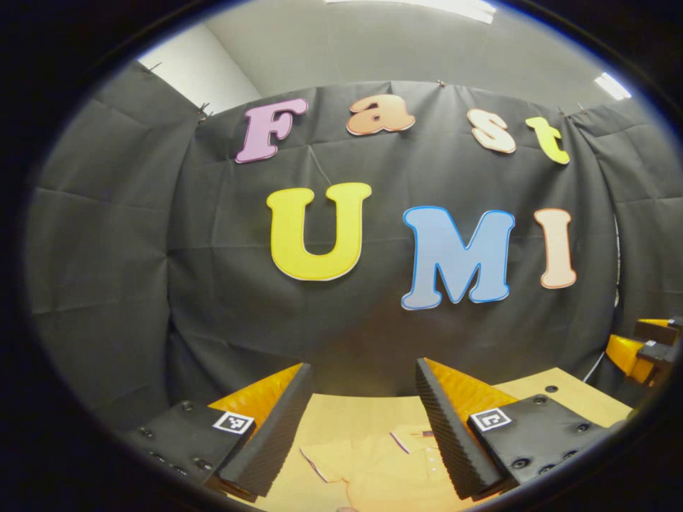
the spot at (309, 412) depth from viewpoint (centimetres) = 54
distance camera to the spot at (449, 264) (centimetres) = 62
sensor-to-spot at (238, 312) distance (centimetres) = 69
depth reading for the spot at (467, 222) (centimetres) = 62
